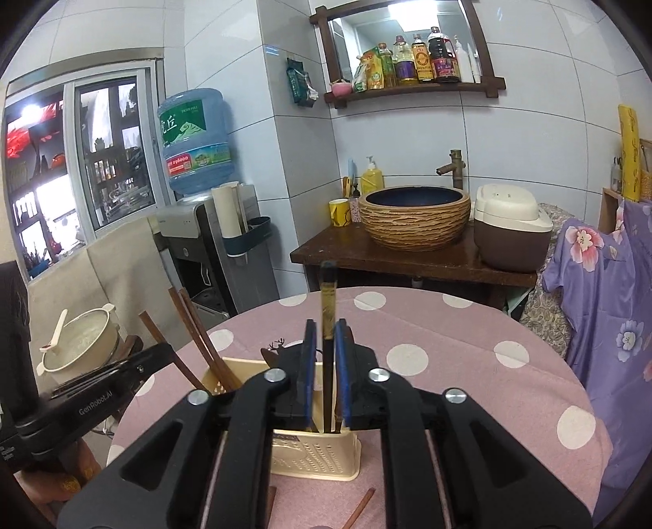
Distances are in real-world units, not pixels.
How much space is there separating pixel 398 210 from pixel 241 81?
0.745m

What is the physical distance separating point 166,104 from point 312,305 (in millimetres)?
841

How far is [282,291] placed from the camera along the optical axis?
1109 mm

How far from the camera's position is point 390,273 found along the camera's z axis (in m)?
0.786

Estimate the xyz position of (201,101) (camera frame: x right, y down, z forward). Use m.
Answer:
(-0.422, -0.554, 0.648)

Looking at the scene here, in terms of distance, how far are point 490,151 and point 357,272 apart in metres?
0.737

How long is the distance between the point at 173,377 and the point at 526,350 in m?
0.654

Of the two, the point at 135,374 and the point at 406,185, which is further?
the point at 406,185

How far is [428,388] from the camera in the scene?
0.313 metres

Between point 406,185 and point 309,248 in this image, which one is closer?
point 309,248

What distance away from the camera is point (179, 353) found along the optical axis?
454mm

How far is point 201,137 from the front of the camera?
2.294 ft

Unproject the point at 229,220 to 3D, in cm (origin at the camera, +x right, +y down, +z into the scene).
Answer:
(-30.0, -13.6, 74.0)

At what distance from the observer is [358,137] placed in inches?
40.38

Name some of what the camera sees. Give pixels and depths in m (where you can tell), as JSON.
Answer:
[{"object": "dark wooden sink stand", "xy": [407, 260], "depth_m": 0.689}, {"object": "rice cooker", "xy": [509, 228], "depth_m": 0.464}, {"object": "window", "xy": [81, 162]}, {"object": "woven basin", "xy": [415, 215], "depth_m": 0.642}, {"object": "wall shelf", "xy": [407, 89], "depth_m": 0.764}]

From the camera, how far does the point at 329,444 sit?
149 mm

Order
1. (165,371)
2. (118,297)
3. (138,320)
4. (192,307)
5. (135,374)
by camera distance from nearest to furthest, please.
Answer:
(135,374) < (192,307) < (165,371) < (118,297) < (138,320)

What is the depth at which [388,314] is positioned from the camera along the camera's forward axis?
49.0 cm
